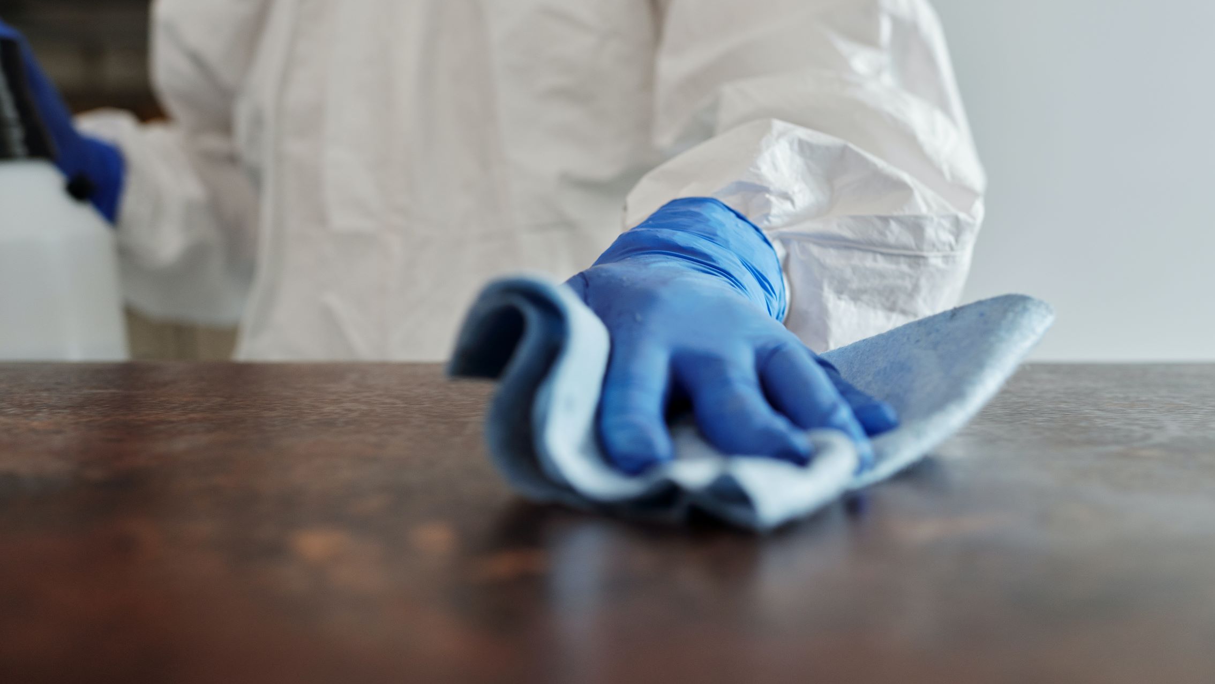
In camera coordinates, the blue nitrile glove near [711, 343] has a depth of 25.5 in.
